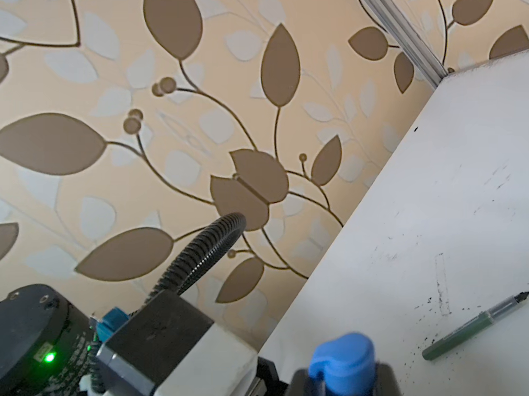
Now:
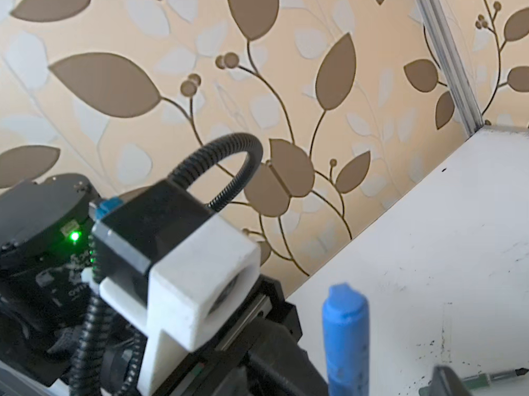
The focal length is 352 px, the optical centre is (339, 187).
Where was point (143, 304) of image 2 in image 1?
moved
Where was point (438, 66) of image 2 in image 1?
[383, 30]
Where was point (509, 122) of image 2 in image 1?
[470, 61]
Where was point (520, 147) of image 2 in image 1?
[485, 78]
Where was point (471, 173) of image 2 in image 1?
[442, 121]
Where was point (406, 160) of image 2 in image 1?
[379, 133]
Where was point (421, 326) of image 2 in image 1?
[416, 287]
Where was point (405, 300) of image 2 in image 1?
[397, 267]
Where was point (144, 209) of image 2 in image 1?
moved
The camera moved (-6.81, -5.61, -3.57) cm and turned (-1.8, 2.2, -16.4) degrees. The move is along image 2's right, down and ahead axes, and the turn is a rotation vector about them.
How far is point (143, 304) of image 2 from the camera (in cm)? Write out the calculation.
In image 1: it moved, so can't triangulate
Depth ≈ 12.0 cm
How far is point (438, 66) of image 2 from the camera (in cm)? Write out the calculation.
In image 1: (383, 30)
Lens distortion: small, but non-square pixels can throw off triangulation
Depth ≈ 83.6 cm
